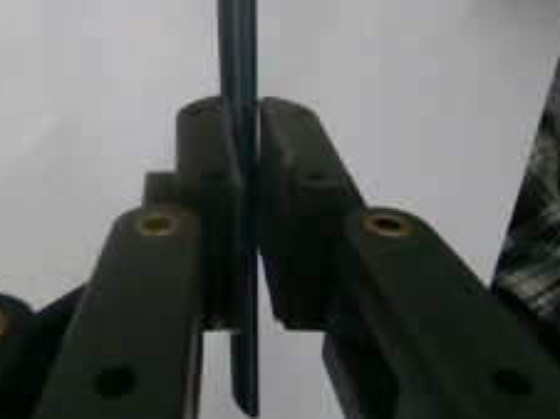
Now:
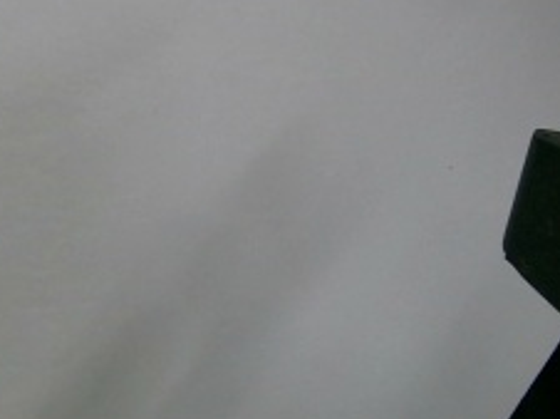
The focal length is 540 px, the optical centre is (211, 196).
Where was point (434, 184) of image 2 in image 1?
[285, 361]
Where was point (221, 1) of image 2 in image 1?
[42, 185]
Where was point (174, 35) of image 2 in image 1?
out of view
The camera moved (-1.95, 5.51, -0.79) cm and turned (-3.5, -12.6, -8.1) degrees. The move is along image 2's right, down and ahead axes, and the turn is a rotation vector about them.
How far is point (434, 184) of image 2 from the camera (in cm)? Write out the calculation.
Same point in image 1: (285, 361)
Lens distortion: small
With the camera's turn undone = (285, 361) rotated by (3.5, 12.6, 8.1) degrees = (386, 351)
Disparity in y = 351 - 184 = 167 px
Pixels from centre = 351 - 196 = 155 px
Depth = (focal length × move down - pixels from centre × move ahead) / disparity = (540 × 5.51 - 155 × (-0.79)) / 167 = (2975.4 - (-122.45)) / 167 = 3097.85 / 167 = 18.6 cm
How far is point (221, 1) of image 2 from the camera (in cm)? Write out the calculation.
Same point in image 1: (42, 185)
Lens distortion: small
With the camera's turn undone = (42, 185) rotated by (3.5, 12.6, 8.1) degrees = (170, 138)
Disparity in y = 138 - 1 = 137 px
Pixels from centre = 138 - 196 = -58 px
Depth = (focal length × move down - pixels from centre × move ahead) / disparity = (540 × 5.51 - (-58) × (-0.79)) / 137 = (2975.4 - 45.82) / 137 = 2929.58 / 137 = 21.4 cm
